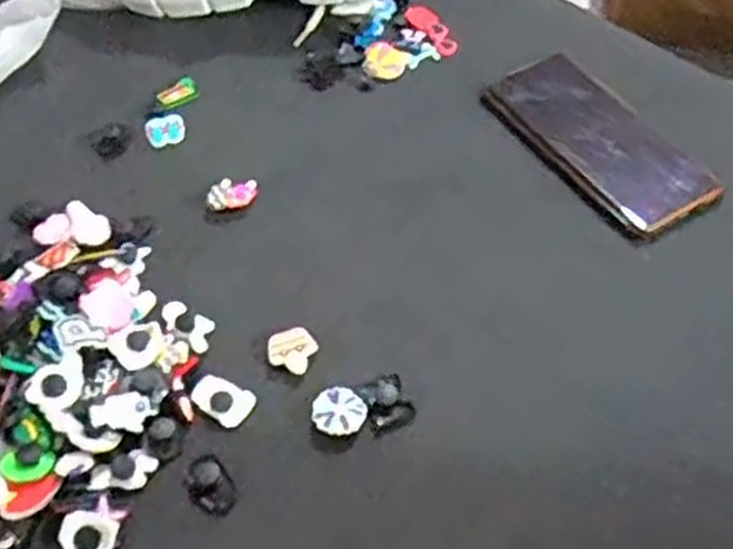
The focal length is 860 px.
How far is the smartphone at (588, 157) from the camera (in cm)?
55.4
